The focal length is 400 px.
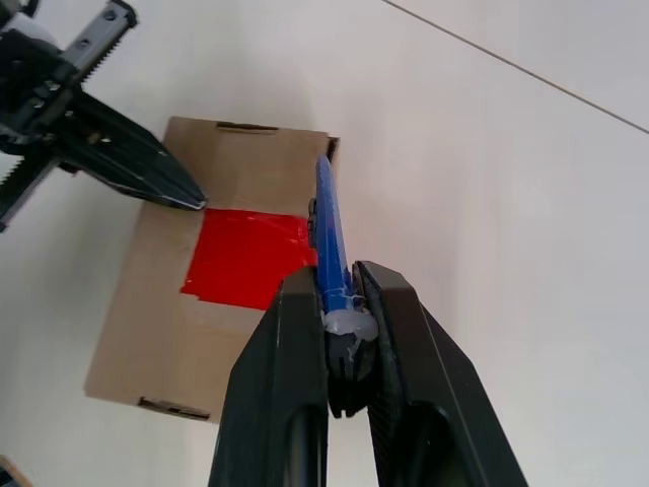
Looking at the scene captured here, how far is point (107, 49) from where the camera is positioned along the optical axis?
18.3cm

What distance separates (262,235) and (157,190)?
0.05m

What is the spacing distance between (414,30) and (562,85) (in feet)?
0.37

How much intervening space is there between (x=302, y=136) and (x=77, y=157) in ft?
0.34

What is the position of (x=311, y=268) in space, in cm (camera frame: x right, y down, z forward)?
(-0.1, 0.6, 9.1)

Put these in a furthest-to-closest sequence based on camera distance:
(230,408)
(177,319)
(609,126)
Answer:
(609,126), (177,319), (230,408)

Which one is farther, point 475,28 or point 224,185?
point 475,28

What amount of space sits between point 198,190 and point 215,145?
0.097 ft

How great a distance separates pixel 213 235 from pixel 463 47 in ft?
0.77

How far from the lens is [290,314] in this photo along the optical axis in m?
0.07

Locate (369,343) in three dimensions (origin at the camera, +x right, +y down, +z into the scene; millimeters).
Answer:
(9, 18, 69)

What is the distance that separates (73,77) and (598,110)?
1.016ft

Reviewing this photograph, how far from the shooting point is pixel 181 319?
17.4cm

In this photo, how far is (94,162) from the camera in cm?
18.0

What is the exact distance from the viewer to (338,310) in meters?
0.07

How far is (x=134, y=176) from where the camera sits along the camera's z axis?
0.592ft

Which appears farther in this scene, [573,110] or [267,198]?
[573,110]

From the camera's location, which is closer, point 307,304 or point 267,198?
point 307,304

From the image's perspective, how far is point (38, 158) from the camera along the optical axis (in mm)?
184

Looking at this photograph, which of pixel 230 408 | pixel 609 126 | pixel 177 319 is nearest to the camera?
pixel 230 408

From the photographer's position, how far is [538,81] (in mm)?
277

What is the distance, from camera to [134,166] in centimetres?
18.1

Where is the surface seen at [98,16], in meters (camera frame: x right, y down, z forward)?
(-0.100, -0.103, 0.181)
